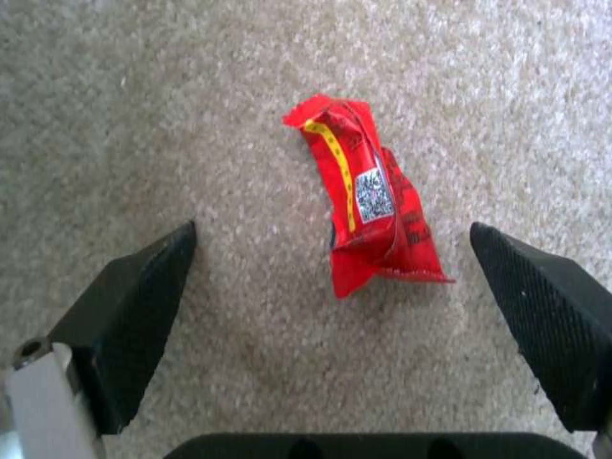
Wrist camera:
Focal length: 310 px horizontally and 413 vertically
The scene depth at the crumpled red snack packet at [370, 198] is 10.7 centimetres.
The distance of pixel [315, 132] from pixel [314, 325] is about 5.5 centimetres.
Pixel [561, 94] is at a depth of 15.9 centimetres.
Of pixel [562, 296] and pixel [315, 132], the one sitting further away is pixel [315, 132].
